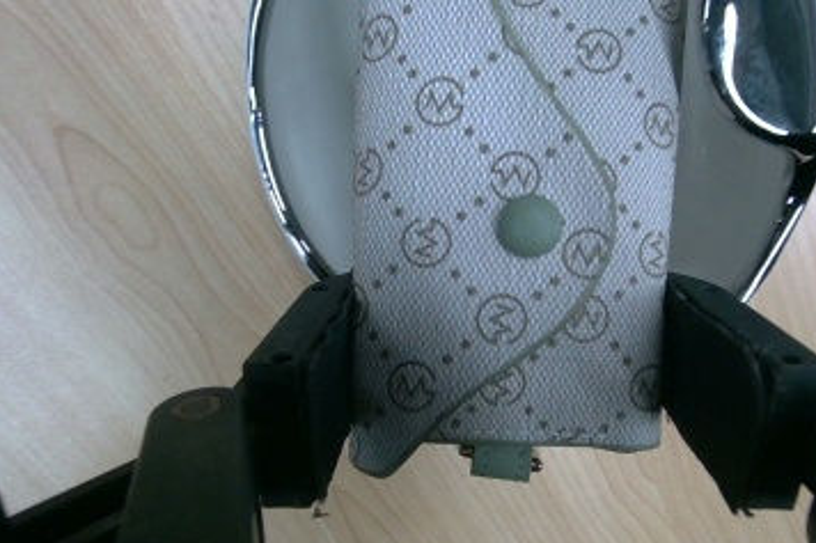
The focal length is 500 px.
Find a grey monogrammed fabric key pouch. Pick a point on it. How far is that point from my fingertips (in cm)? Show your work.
Where the fingertips would meet: pixel (503, 303), depth ≈ 11.2 cm
Grey monogrammed fabric key pouch: pixel (512, 207), depth ≈ 8.3 cm
Forward = object depth - fingertip depth = 8.3 - 11.2 = -2.9 cm
Right of the fingertips ≈ -0.1 cm
Down from the fingertips ≈ -1.8 cm
Distance = √(forward² + right² + down²) = √((-2.9)² + (-0.1)² + (-1.8)²) = 3.4 cm
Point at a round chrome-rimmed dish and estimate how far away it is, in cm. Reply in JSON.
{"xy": [278, 172], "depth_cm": 11.5}
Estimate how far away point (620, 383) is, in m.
0.087
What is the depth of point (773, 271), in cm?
25.3
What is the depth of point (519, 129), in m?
0.083
